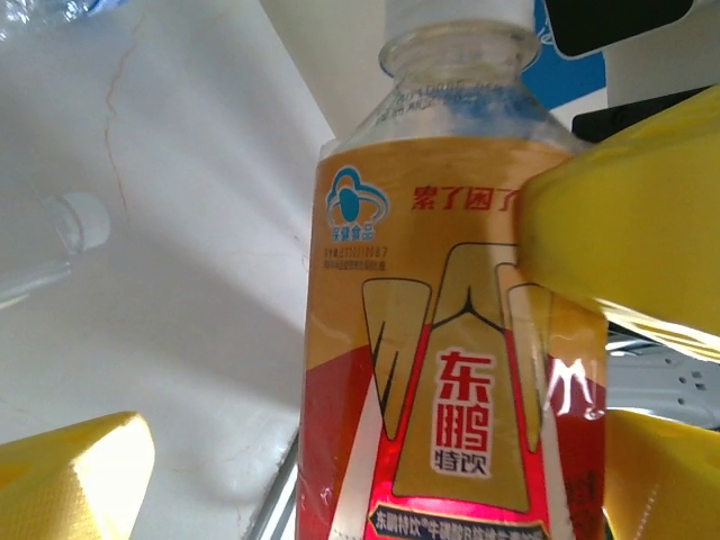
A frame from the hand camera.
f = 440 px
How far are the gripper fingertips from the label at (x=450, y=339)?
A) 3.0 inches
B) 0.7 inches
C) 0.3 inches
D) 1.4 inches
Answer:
D) 1.4 inches
